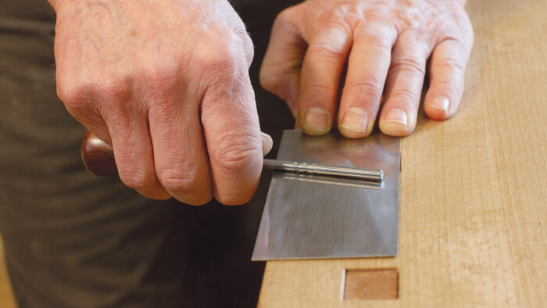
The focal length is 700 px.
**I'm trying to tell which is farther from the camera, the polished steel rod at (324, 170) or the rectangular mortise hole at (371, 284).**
polished steel rod

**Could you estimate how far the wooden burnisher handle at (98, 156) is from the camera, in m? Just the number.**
0.35

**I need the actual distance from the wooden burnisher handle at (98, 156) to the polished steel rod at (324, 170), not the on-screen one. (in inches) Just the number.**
5

